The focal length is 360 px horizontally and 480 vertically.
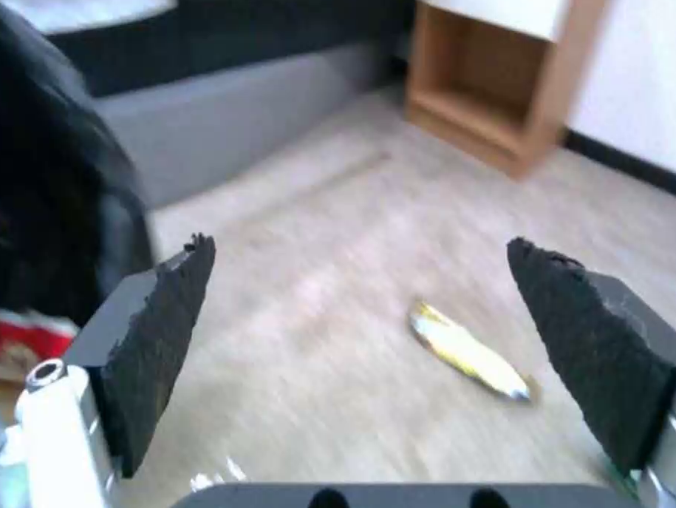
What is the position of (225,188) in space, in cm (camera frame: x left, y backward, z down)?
(26.9, -85.7, -11.8)

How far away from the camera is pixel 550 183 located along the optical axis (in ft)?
3.323

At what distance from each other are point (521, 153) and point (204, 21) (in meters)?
0.823

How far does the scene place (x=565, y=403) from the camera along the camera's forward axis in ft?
1.808

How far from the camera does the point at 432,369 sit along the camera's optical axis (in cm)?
57.2

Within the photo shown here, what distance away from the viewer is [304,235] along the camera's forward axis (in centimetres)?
76.6

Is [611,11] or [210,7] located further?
[611,11]

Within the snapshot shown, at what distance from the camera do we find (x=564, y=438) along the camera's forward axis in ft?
1.682

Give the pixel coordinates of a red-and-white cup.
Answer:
(22,334)

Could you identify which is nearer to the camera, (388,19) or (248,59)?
(248,59)

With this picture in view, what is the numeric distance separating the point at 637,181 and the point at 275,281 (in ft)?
3.571

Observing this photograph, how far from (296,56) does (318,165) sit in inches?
8.59

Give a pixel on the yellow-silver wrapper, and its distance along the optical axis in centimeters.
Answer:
[468,350], 58.0 centimeters

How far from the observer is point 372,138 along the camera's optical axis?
1104 mm

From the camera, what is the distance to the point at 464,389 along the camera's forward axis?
55.3cm

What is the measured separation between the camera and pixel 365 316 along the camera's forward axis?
0.631 meters

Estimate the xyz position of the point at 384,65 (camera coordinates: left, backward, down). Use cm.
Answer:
(-18.5, -143.2, -56.3)

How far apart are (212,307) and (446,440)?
1.318ft
